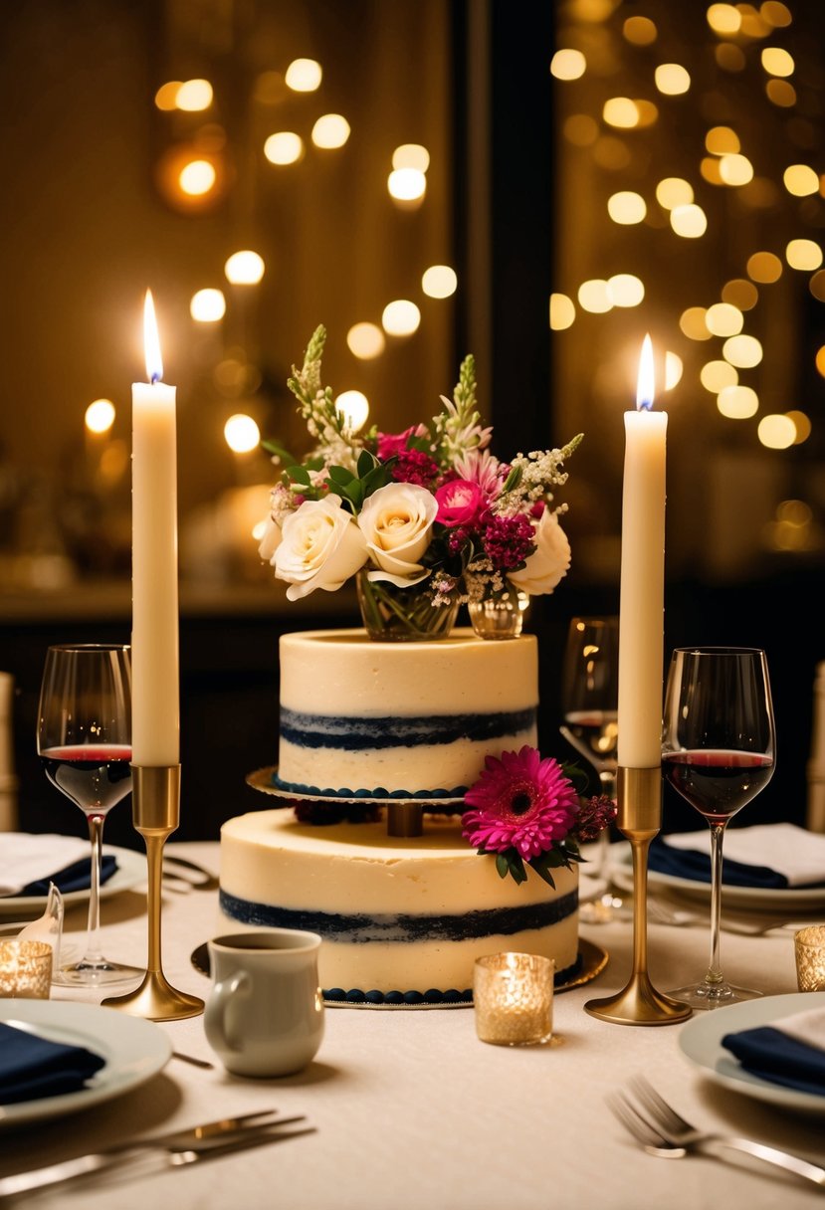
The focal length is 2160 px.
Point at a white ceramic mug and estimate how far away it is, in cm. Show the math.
Pixel: (265, 1001)
Endpoints: (262, 1075), (268, 928)
Size in pixels = √((268 - 262)² + (1075 - 928)²) = 147 px
Actual size ≈ 8.0 cm
Depth = focal length × actual size / size in pixels = 2160 × 8.0 / 147 = 117.6 cm
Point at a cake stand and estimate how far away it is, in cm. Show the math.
Pixel: (394, 806)
Endpoints: (247, 782), (460, 811)
Size in pixels = √((460 - 247)² + (811 - 782)²) = 215 px
Actual size ≈ 14.3 cm
Depth = focal length × actual size / size in pixels = 2160 × 14.3 / 215 = 143.7 cm
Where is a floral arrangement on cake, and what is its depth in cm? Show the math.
Pixel: (411, 508)
Endpoints: (276, 485), (566, 539)
Size in pixels = √((566 - 276)² + (539 - 485)²) = 295 px
Actual size ≈ 19.4 cm
Depth = focal length × actual size / size in pixels = 2160 × 19.4 / 295 = 142.0 cm
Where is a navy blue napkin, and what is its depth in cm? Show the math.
Pixel: (702, 868)
Endpoints: (647, 855), (787, 884)
Size in pixels = √((787 - 647)² + (884 - 855)²) = 143 px
Actual size ≈ 10.6 cm
Depth = focal length × actual size / size in pixels = 2160 × 10.6 / 143 = 160.1 cm
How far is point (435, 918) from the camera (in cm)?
135.5
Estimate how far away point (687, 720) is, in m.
1.33
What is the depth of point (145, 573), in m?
1.31
